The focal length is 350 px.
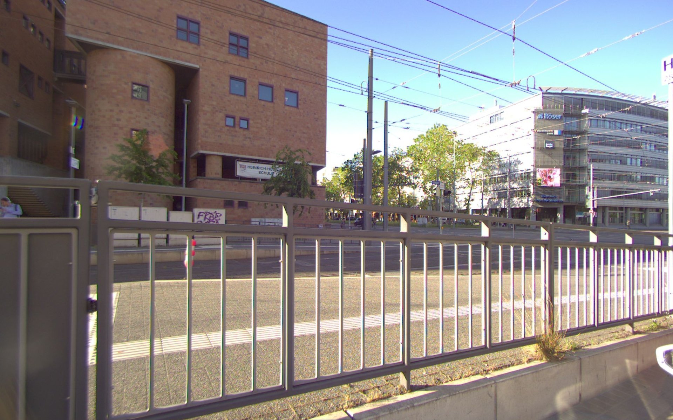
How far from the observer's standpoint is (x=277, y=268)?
869 centimetres

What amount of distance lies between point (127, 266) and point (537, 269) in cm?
1084

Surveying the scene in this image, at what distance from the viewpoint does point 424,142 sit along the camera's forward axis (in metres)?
77.1

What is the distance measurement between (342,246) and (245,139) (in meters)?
19.5

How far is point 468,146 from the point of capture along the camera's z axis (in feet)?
202

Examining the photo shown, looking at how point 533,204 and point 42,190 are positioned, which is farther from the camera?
point 533,204

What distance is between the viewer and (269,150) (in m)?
31.4

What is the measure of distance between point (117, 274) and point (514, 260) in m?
11.0

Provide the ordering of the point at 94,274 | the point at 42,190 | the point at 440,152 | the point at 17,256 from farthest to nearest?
the point at 440,152, the point at 42,190, the point at 17,256, the point at 94,274

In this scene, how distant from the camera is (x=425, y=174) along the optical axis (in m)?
71.4

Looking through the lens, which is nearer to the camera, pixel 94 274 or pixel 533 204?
pixel 94 274

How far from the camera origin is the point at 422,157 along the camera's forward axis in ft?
230

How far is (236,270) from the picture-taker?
8405mm

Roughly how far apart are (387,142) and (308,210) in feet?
32.0

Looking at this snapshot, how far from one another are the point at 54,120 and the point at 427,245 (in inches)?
1483

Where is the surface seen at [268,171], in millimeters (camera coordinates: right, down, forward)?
(-6424, -3585, 31481)

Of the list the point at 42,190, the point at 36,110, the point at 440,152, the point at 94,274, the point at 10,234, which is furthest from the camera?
the point at 440,152

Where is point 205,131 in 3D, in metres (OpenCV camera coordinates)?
(-10.94, -6.34, 28.22)

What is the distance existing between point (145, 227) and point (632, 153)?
8851 cm

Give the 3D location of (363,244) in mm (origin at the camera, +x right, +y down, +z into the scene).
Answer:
(1092, 1411, 15624)

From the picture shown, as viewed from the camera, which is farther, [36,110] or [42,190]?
[36,110]

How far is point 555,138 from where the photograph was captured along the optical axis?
2577 inches

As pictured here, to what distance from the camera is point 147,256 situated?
988cm
